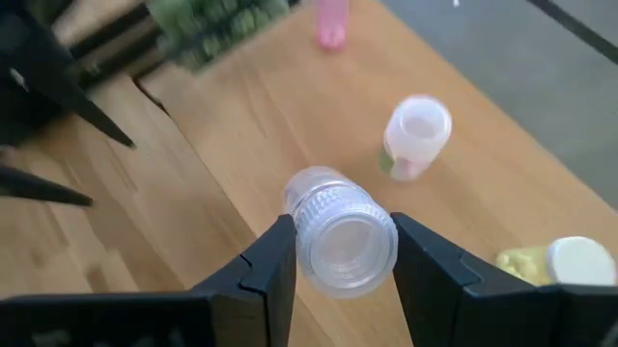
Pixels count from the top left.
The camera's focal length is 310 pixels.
Is the small whitish bottle seen at (x=417, y=133) closer to the image's right edge than to its left edge? Answer in JSON.
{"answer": "yes"}
If detections are sorted by top-left-origin y in descending order, which comes first, the small whitish bottle seen at (x=417, y=133) or the pink bottle seen at (x=331, y=23)? Answer in JSON.
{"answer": "the small whitish bottle"}
